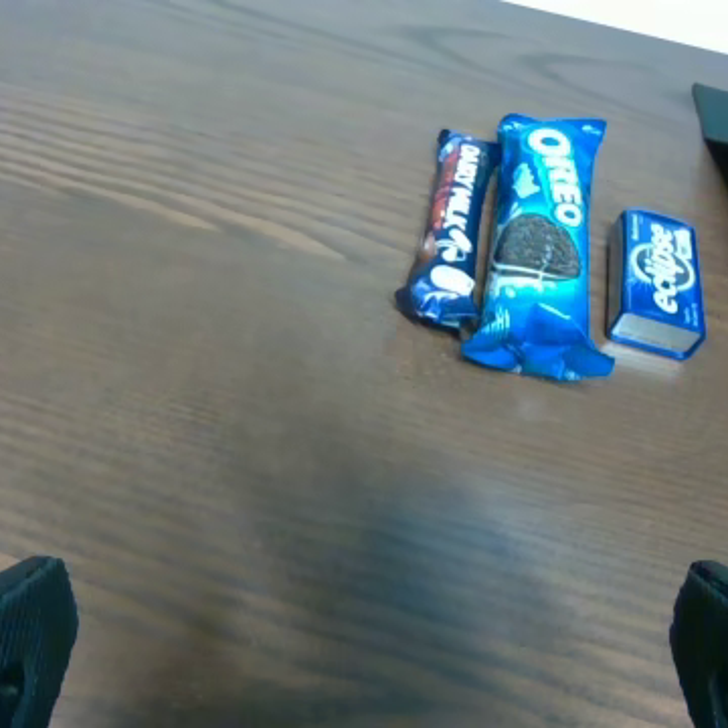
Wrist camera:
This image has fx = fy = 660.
<question>Where does the Oreo packet located at [532, 340] sit laterally compared with the fingertips? Answer in a sentence.</question>
<answer>Centering the tool tip on the Oreo packet located at [532, 340] calls for a sideways translation of 2.6 in to the right.</answer>
<question>How far forward along the tool axis does the Oreo packet located at [532, 340] sit relative to the gripper's fingertips? Answer in a sentence.</question>
<answer>Projected onto the approach axis, the distance from the fingertips to the Oreo packet located at [532, 340] comes to 6.6 in.</answer>
